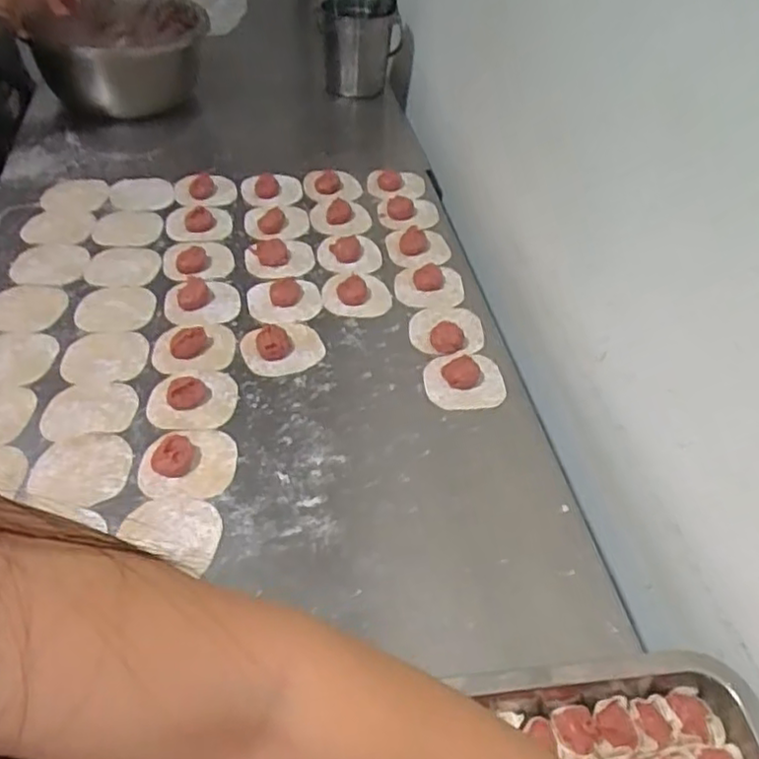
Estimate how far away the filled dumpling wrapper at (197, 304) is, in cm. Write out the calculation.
Endpoints: (164, 302), (241, 301)
Actual size ≈ 8.8 cm
Size in the image = √((241 − 164)² + (302 − 301)²) = 77 px
Focal length ≈ 680 px
Distance from the camera = focal length × actual size / size in the image = 680 × 8.8 / 77 = 77.7 cm
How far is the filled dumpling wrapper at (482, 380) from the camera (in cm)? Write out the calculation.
Endpoints: (423, 383), (505, 383)
Actual size ≈ 8.5 cm
Size in the image = 505 − 423 = 82 px
Distance from the camera = focal length × actual size / size in the image = 680 × 8.5 / 82 = 70.5 cm
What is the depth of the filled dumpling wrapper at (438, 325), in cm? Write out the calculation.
Endpoints: (408, 334), (483, 329)
Actual size ≈ 8.4 cm
Size in the image = √((483 − 408)² + (334 − 329)²) = 75 px
Distance from the camera = focal length × actual size / size in the image = 680 × 8.4 / 75 = 76.2 cm
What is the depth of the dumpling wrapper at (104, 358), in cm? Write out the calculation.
Endpoints: (60, 362), (148, 357)
Actual size ≈ 9.2 cm
Size in the image = √((148 − 60)² + (362 − 357)²) = 88 px
Distance from the camera = focal length × actual size / size in the image = 680 × 9.2 / 88 = 71.1 cm
